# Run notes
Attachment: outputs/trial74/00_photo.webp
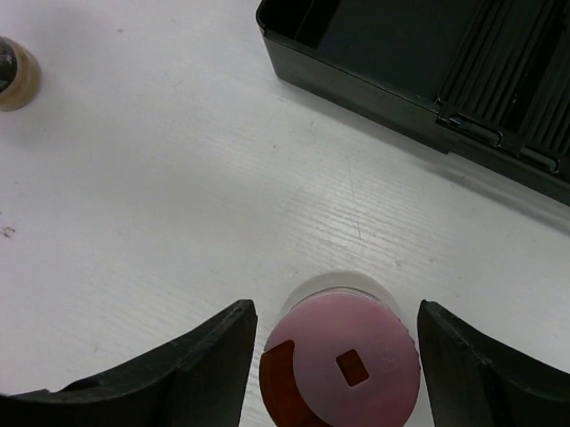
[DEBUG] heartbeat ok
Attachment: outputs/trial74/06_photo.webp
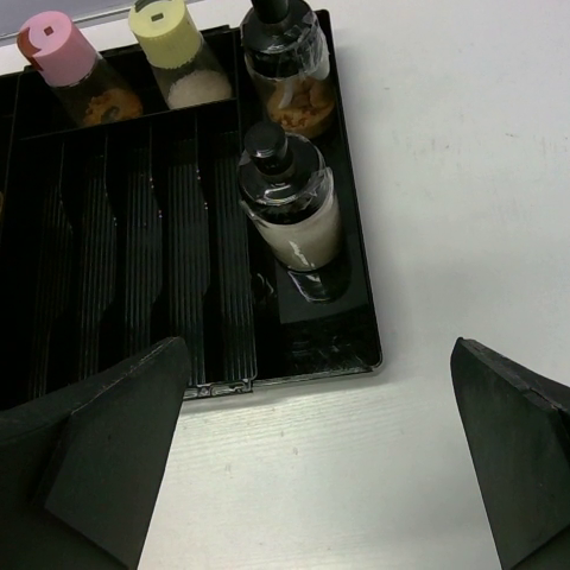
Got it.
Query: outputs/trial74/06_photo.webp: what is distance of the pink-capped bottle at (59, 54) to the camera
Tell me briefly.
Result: About 36.1 cm from the camera.
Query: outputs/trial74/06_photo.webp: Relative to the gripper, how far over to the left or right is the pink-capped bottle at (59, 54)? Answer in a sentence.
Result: It comes to 20.3 cm left.
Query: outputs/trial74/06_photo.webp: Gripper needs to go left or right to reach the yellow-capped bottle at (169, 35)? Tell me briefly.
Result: Left.
